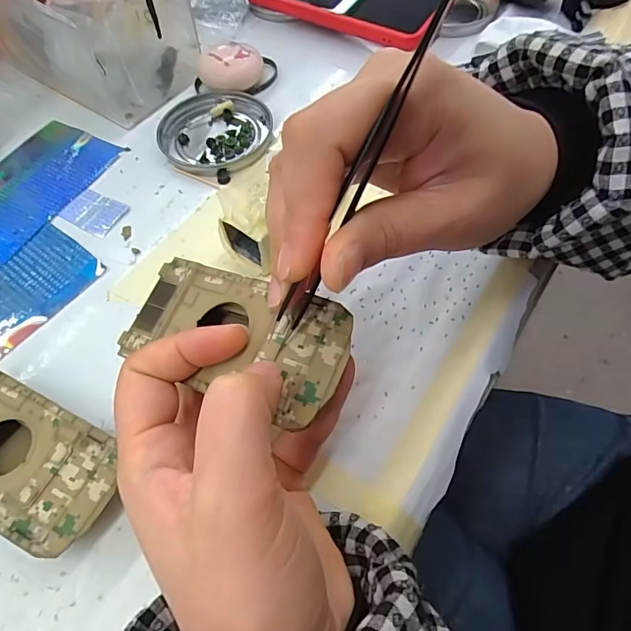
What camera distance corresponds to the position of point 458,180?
14.9cm

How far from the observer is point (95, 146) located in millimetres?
323

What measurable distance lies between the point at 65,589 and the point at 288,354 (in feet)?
0.457

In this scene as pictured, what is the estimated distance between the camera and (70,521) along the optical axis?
0.179m

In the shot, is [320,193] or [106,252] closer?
[320,193]

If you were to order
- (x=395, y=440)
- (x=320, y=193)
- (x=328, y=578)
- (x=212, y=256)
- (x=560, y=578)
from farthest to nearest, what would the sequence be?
(x=560, y=578), (x=212, y=256), (x=395, y=440), (x=328, y=578), (x=320, y=193)

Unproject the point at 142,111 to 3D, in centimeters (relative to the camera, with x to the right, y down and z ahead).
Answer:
(-12.9, -15.3, 33.4)

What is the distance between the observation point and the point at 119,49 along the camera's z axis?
0.973 feet

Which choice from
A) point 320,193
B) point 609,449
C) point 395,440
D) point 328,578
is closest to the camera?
point 320,193

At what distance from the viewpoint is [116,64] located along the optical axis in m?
0.301

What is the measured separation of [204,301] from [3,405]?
0.348ft

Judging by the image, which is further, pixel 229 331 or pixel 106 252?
pixel 106 252

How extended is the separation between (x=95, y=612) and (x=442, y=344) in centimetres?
19.4

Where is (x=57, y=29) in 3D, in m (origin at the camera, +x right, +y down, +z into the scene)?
(-0.160, -0.177, 0.276)

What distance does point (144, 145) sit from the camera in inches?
12.56

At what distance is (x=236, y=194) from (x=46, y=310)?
128 mm

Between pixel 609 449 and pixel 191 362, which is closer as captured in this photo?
pixel 191 362

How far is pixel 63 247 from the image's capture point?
27.6cm

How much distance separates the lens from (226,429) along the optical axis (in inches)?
4.69

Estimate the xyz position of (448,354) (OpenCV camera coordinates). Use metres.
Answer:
(0.068, 0.020, 0.229)

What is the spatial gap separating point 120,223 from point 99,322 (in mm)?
72

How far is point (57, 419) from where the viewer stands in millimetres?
197

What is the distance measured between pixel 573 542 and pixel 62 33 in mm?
479
